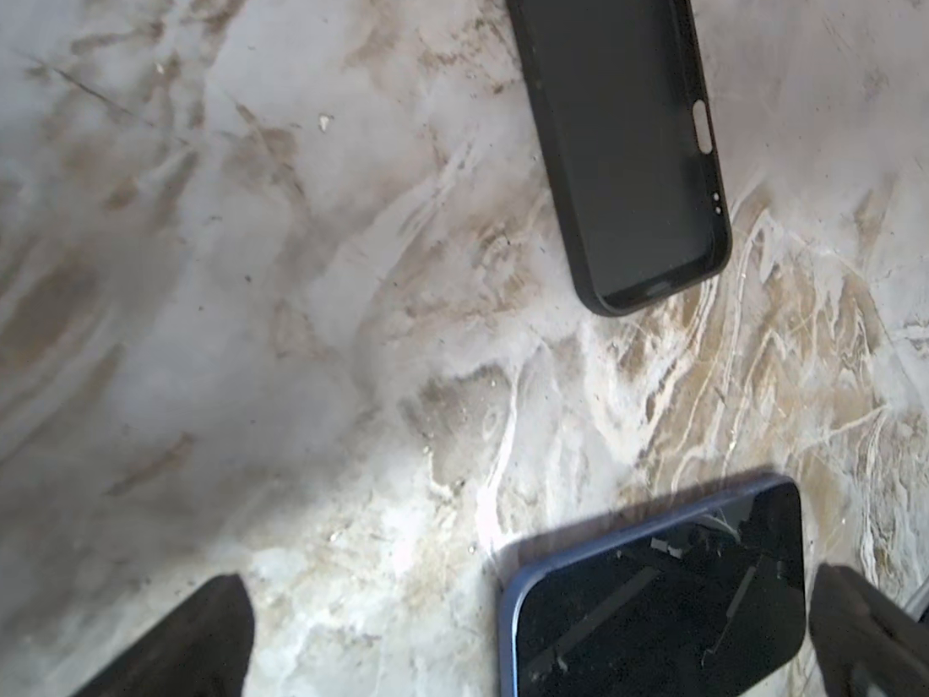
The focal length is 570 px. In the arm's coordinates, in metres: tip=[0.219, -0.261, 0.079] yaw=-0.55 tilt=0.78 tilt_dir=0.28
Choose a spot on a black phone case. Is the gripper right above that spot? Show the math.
Black phone case: at (603, 27)
Going straight down, the gripper lands at: (379, 506)
Error right in the picture ≈ 0.077 m
Error up in the picture ≈ 0.144 m
Picture right, in the arm's axes = (cos(yaw), sin(yaw)) = (cos(-0.55), sin(-0.55)) = (0.853, -0.523)
Picture up, in the arm's axes = (-sin(yaw), cos(yaw)) = (0.523, 0.853)
Move = error right × picture right + error up × picture up = 0.077 × (0.853, -0.523) + 0.144 × (0.523, 0.853) = (0.141, 0.083) m
Target = tip + move = (0.219, -0.261) + (0.141, 0.083) = (0.360, -0.178) m
Distance to move = √(0.141² + 0.083²) = 0.164 m
Lined up (within 0.02 m)? 0.164 ≥ 0.02, so no
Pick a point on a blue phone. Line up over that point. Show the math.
Blue phone: at (642, 625)
Going straight down, the gripper lands at: (379, 506)
Error right in the picture ≈ 0.088 m
Error up in the picture ≈ -0.048 m
Picture right, in the arm's axes = (cos(yaw), sin(yaw)) = (cos(-0.55), sin(-0.55)) = (0.853, -0.523)
Picture up, in the arm's axes = (-sin(yaw), cos(yaw)) = (0.523, 0.853)
Move = error right × picture right + error up × picture up = 0.088 × (0.853, -0.523) + (-0.048) × (0.523, 0.853) = (0.050, -0.087) m
Target = tip + move = (0.219, -0.261) + (0.050, -0.087) = (0.269, -0.348) m
Distance to move = √(0.050² + (-0.087)²) = 0.100 m
Lined up before the move (within 0.02 m)? 0.100 ≥ 0.02, so no
